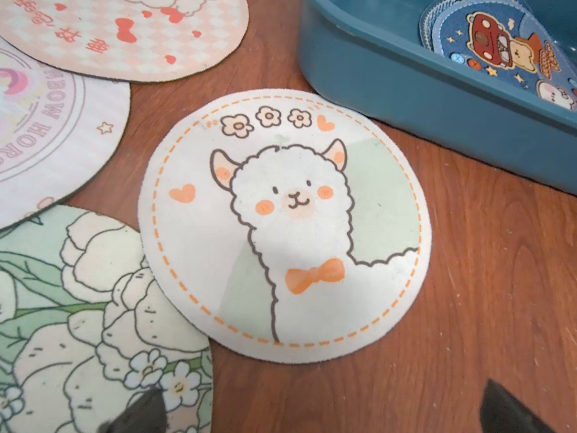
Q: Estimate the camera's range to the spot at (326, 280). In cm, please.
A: 18.0 centimetres.
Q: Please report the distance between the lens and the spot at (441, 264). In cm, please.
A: 19.6 centimetres.
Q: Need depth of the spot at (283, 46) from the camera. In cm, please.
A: 26.2 centimetres.
